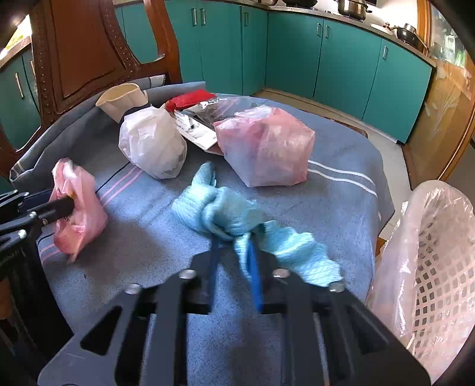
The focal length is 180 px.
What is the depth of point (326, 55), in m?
0.889
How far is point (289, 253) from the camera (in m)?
0.106
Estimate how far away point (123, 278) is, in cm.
11.0
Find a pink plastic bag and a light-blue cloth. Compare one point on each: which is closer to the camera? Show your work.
Pink plastic bag: at (267, 146), depth ≈ 13.4 cm
Light-blue cloth: at (207, 208), depth ≈ 11.3 cm
Compare the depths: 11.3 < 13.4
Answer: light-blue cloth
